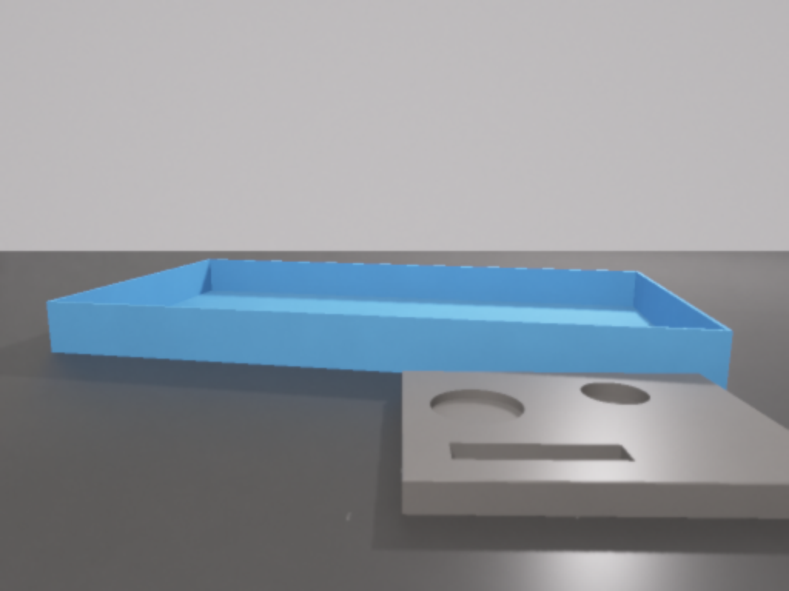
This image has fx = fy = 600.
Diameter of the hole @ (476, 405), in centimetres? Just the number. 4
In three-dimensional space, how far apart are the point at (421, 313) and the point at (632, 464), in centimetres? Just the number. 29
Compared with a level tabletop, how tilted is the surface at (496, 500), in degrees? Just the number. 90
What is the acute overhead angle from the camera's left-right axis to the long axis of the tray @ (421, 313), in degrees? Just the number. 10
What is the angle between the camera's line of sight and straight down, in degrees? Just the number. 79
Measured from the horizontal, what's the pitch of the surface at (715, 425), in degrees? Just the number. 0
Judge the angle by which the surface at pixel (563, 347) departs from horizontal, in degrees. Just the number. 90
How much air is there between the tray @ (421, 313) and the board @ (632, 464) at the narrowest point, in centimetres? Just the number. 1
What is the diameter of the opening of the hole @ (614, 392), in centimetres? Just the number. 3
